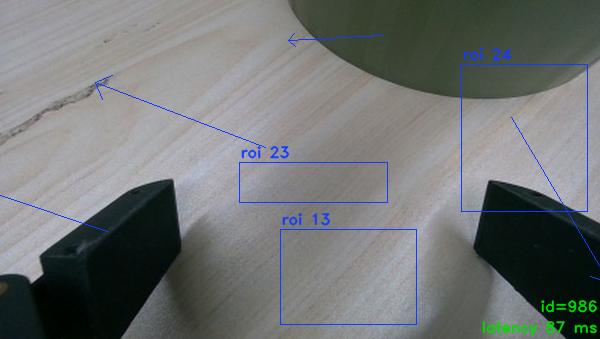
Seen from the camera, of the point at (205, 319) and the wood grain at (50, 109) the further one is the wood grain at (50, 109).
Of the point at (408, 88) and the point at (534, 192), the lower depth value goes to the point at (534, 192).
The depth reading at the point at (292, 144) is 11.3 cm.
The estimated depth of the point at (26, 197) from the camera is 10.4 cm.
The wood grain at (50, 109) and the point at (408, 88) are 14.3 cm apart.
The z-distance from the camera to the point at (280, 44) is 13.6 cm.
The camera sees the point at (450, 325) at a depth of 8.7 cm.
